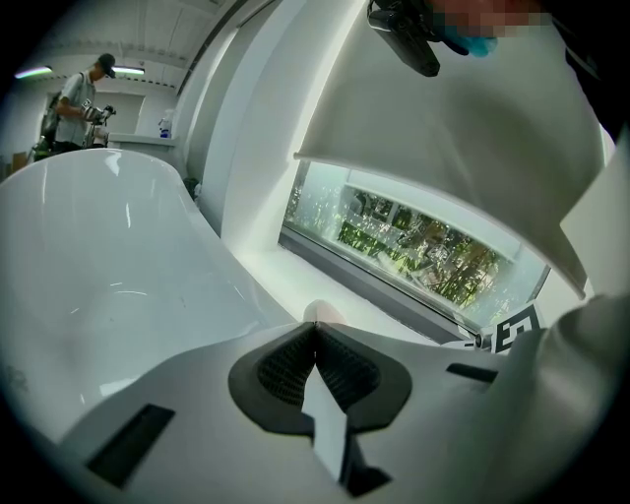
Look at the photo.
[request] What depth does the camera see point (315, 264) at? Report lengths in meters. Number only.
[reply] 0.492
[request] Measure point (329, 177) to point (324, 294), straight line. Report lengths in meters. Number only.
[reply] 0.581
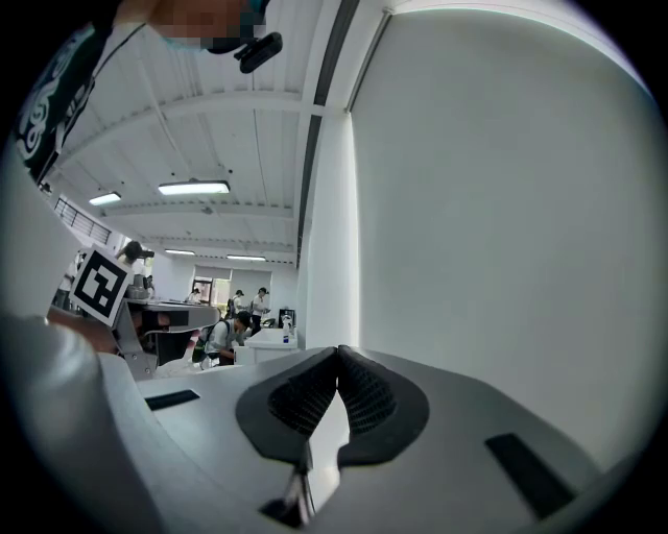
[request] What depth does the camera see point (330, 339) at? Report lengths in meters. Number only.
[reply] 0.567
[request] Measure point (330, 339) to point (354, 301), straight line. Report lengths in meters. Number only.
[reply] 0.173
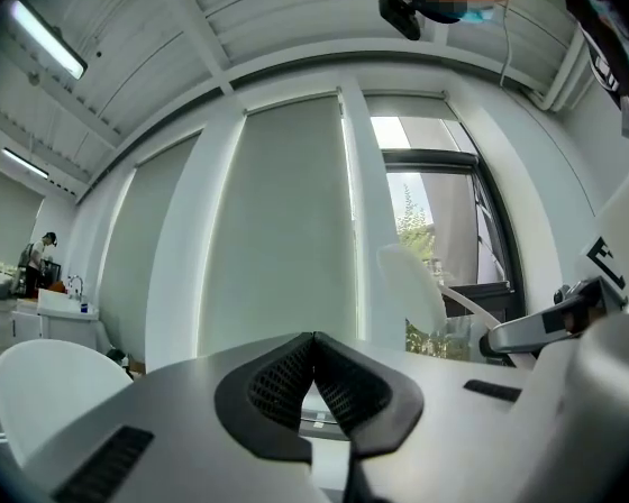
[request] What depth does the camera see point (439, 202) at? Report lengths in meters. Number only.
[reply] 1.040
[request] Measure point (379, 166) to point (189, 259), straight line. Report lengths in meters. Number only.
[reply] 1.056
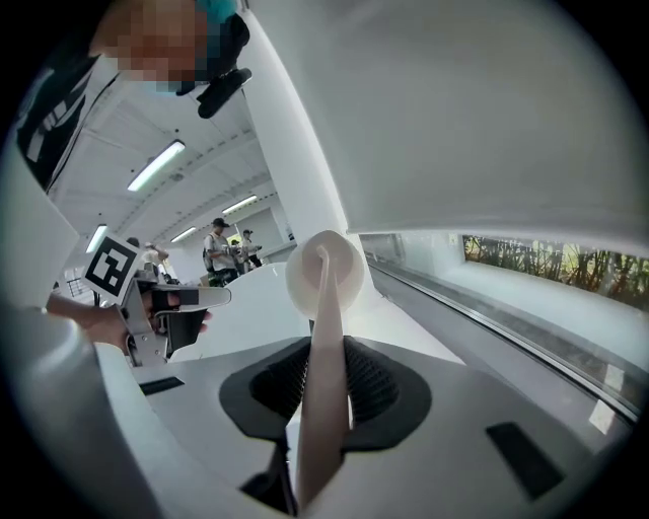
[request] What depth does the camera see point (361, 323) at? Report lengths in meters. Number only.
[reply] 0.500
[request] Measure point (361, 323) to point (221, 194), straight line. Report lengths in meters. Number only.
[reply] 5.126
